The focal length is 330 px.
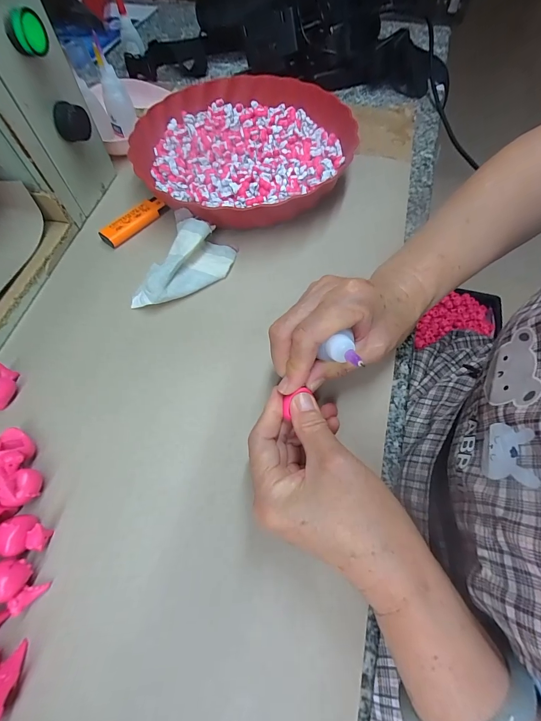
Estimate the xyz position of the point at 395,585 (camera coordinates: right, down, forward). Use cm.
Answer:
(6.1, 10.9, 15.8)

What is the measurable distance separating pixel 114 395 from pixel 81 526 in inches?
3.81

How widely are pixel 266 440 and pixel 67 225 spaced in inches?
12.59

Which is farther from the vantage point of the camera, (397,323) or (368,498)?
(397,323)

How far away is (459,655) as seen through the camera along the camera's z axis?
148 mm

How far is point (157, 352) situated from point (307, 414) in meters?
0.15

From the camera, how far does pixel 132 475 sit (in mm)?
244

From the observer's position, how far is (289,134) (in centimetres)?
40.8

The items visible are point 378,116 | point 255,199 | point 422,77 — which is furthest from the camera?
point 422,77

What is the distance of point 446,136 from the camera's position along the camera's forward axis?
487mm

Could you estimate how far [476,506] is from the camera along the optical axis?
18.7cm

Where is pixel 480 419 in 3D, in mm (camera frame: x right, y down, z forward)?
(135, 38, 210)

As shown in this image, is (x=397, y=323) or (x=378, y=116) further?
(x=378, y=116)

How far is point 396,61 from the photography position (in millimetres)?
490

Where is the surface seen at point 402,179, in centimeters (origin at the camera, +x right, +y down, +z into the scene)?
(16.2, -22.3, 40.1)

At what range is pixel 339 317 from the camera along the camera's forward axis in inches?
7.98

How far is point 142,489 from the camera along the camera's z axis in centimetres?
23.9

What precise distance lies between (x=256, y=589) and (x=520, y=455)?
17.8cm

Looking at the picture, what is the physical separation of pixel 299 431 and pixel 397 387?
4.67 inches

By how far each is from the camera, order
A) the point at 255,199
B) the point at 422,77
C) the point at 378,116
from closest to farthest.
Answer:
the point at 255,199
the point at 378,116
the point at 422,77

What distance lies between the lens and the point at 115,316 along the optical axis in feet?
1.01

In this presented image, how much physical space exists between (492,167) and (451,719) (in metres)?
0.38

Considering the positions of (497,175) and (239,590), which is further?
(497,175)
